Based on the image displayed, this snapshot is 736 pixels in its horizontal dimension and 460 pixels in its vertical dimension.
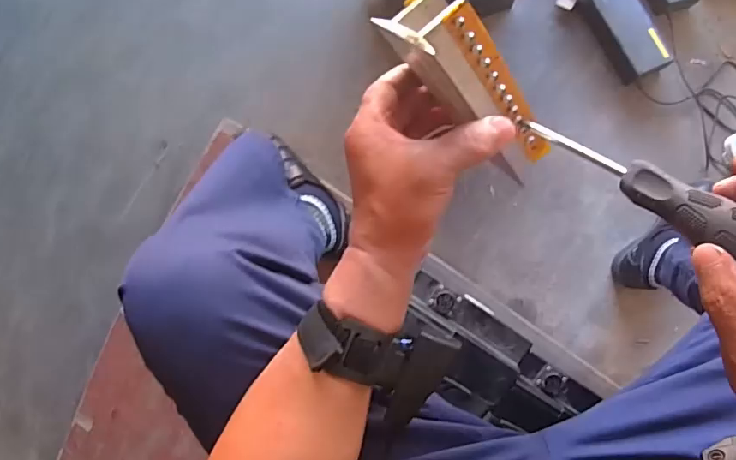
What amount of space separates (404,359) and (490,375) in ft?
0.818

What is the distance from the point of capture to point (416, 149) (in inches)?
12.32

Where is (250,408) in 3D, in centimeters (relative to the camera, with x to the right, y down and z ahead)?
(-7.9, 11.4, 32.6)

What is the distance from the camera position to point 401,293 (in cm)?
33.4

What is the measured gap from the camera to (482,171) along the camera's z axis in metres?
0.918

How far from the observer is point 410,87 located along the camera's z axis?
1.216 feet

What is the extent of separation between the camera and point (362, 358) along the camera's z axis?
12.68 inches

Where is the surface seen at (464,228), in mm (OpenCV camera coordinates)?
(170, -4, 923)

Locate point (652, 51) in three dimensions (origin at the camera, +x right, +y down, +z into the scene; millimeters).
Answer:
(493, -338, 808)

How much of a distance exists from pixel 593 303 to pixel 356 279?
28.05 inches

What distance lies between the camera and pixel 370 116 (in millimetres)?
340

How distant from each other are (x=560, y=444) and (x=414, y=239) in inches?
9.90

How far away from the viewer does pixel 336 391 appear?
1.022 ft

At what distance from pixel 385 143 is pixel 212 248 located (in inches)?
5.56

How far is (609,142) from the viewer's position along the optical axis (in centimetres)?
88.5

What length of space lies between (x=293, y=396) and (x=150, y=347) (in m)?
0.117

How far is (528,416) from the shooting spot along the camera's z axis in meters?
0.539
